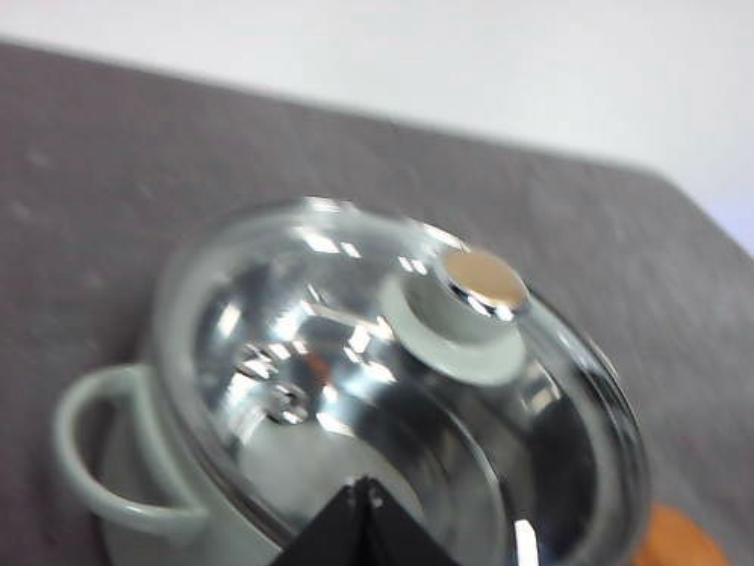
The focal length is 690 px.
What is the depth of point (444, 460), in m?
0.409
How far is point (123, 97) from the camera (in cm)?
62.4
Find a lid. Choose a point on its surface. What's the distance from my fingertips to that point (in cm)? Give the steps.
Where the fingertips would meet: pixel (362, 503), depth ≈ 13.3 cm
Lid: pixel (461, 362), depth ≈ 27.7 cm
Ahead = object depth − fingertip depth = 27.7 − 13.3 = 14.4 cm
Right of the fingertips ≈ 4.0 cm
Down from the fingertips ≈ -2.8 cm
Total distance = √(ahead² + right² + down²) = √(14.4² + 4.0² + (-2.8)²) = 15.2 cm
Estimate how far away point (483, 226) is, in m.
0.741
